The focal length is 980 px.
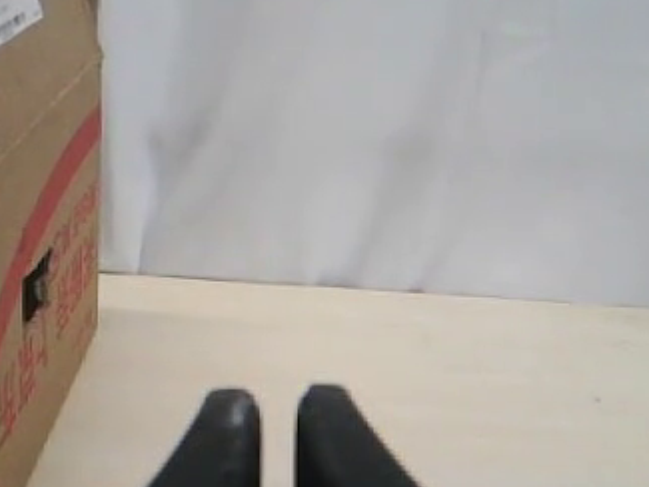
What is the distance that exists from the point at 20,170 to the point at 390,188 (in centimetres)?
34.3

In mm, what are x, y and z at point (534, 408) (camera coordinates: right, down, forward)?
(125, 99, 606)

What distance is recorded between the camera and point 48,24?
1.516ft

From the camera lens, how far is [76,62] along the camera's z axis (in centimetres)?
50.0

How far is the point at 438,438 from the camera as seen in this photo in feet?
1.841

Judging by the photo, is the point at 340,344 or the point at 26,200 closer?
the point at 26,200

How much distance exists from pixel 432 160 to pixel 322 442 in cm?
60.7

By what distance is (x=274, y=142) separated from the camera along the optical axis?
682 mm

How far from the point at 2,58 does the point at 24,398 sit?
0.529ft

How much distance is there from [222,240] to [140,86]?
0.416 feet

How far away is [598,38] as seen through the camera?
671 millimetres

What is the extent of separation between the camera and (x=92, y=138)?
0.552 meters

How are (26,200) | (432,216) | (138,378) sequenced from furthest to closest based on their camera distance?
(432,216) → (138,378) → (26,200)

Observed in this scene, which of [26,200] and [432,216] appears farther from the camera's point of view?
[432,216]

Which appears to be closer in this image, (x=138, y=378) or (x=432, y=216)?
(x=138, y=378)

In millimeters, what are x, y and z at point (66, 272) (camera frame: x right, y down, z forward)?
(-139, 16, 523)

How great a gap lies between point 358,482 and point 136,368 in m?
0.517

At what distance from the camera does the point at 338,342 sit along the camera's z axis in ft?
2.137

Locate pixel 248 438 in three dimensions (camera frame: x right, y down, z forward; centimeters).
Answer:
(-0.8, 2.0, 10.2)

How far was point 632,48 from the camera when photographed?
0.675 m

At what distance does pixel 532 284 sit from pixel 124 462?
0.360 meters

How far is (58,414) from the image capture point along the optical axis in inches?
21.17

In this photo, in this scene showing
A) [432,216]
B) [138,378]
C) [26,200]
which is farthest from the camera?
[432,216]
